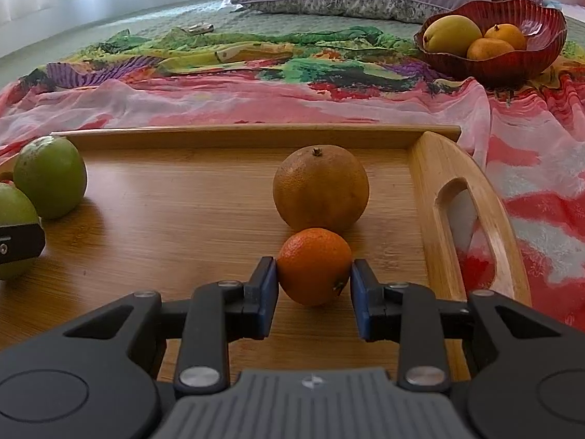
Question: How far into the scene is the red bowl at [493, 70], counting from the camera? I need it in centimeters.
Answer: 40.5 cm

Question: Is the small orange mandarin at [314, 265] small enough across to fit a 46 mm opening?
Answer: yes

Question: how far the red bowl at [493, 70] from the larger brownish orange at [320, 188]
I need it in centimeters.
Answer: 32.2 cm

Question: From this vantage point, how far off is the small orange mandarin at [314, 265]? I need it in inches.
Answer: 5.3 in

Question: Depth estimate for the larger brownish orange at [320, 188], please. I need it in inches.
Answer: 7.6 in

